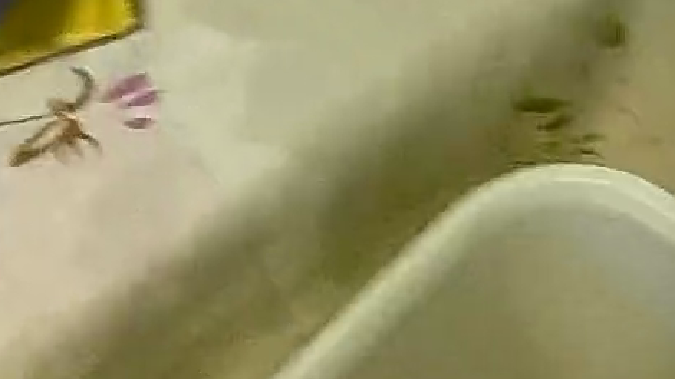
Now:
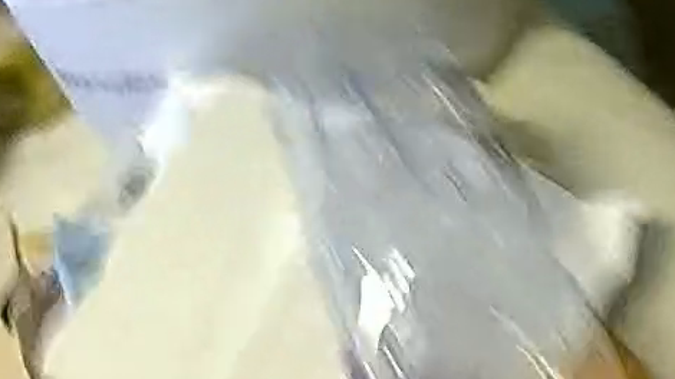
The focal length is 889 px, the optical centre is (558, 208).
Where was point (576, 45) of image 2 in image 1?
out of view
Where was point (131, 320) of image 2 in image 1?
out of view
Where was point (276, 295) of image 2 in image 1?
out of view
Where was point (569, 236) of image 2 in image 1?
out of view
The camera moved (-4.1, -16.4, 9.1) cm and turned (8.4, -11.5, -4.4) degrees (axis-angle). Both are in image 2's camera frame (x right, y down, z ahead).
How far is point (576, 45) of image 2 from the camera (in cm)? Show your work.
Match in image 1: out of view, so can't triangulate
Estimated depth ≈ 37.6 cm
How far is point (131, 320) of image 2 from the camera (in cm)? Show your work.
Match in image 1: out of view, so can't triangulate
Estimated depth ≈ 20.7 cm
